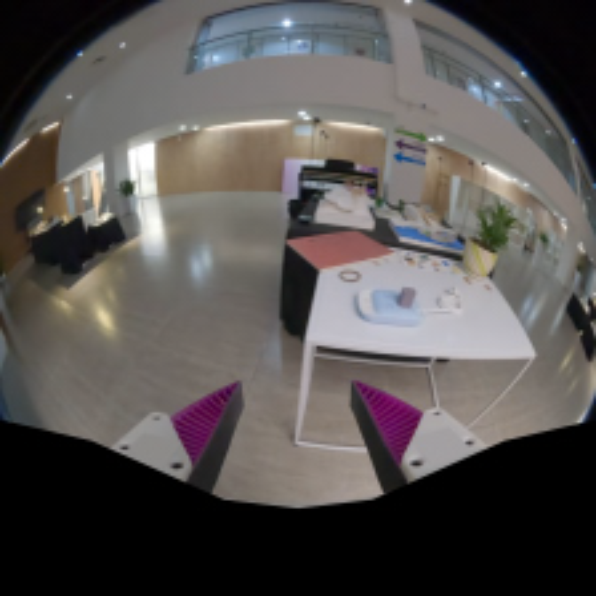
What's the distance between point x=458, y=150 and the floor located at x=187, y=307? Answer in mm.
around 6409 millimetres
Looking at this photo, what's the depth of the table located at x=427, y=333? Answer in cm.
around 54.0 centimetres
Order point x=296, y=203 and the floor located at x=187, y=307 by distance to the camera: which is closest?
the floor located at x=187, y=307
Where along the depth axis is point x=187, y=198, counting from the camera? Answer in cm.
around 564.3 centimetres
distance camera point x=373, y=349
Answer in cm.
around 52.2 centimetres
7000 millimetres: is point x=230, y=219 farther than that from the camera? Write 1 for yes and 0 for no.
0
